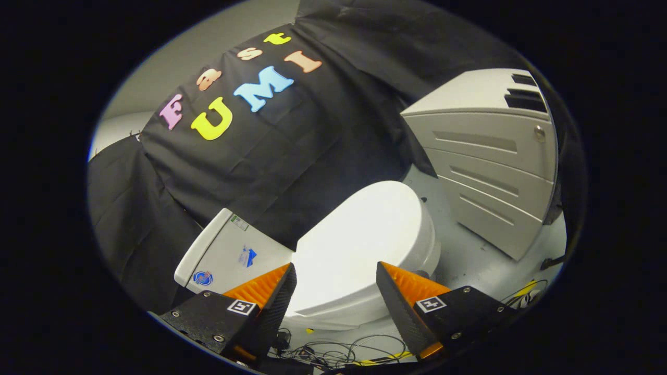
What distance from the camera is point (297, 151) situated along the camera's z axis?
39.95 inches

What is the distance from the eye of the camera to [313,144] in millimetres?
1018

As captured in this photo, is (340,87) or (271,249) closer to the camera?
(271,249)

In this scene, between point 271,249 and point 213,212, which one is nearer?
point 271,249

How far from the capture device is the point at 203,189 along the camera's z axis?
0.933 metres

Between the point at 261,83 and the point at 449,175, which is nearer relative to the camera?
the point at 449,175

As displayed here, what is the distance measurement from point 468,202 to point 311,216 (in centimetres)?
96.1

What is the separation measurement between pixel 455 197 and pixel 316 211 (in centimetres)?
87.6

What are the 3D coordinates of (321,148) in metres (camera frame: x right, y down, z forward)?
(-0.104, -0.333, 1.035)

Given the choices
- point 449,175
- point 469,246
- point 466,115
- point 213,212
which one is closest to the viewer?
point 466,115

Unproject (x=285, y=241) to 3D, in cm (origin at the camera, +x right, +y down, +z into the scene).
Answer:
(-38.8, 40.3, 118.0)

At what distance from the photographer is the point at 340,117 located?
3.278 feet

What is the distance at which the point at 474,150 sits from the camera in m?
0.252

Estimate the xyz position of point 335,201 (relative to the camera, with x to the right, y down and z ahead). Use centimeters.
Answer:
(-1.6, 5.8, 115.9)

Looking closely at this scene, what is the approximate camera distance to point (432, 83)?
22.37 inches

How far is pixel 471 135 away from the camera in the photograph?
0.758 ft

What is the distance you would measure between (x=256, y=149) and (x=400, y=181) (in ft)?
3.434

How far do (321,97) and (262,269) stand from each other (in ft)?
3.633

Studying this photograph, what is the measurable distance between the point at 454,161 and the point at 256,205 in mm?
1119

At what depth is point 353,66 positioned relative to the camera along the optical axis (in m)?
0.813

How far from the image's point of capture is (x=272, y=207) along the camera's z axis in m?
1.086

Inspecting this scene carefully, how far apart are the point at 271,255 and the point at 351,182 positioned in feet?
2.650

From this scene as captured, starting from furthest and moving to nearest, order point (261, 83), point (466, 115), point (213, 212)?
point (213, 212)
point (261, 83)
point (466, 115)
